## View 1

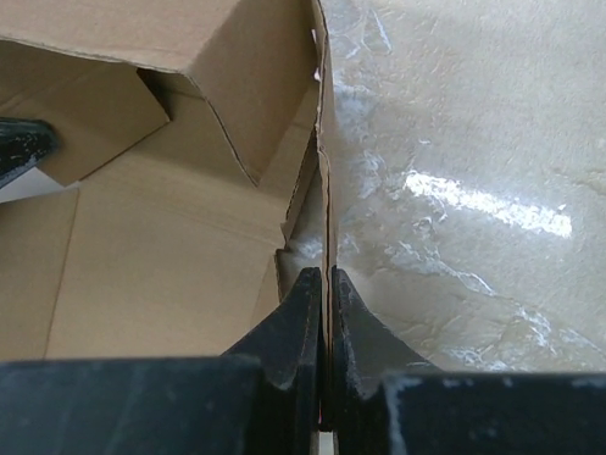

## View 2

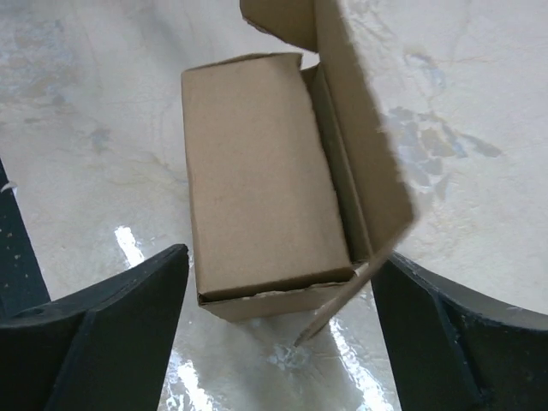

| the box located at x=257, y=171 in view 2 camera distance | 13.7cm |
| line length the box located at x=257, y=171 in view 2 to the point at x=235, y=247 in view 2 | 3.3cm |
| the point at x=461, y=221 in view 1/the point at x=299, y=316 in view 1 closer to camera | The point at x=299, y=316 in view 1 |
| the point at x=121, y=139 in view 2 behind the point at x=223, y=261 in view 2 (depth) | 13.8cm |
